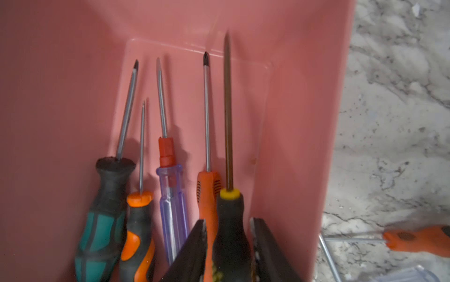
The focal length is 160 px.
sideways move to the orange screwdriver at 208,178 (mm; positive means right) = -14
the orange screwdriver at 208,178 approach depth from the gripper tips (mm) = 33
offset from gripper axis to the dark-handled screwdriver at 102,241 (mm; use signs: + is right and down) = [-91, 25]
gripper advance to level with the dark-handled screwdriver at 102,241 (mm) = 9
the orange screwdriver at 208,178 up/down offset (gripper frame) (mm; positive means down) = -9
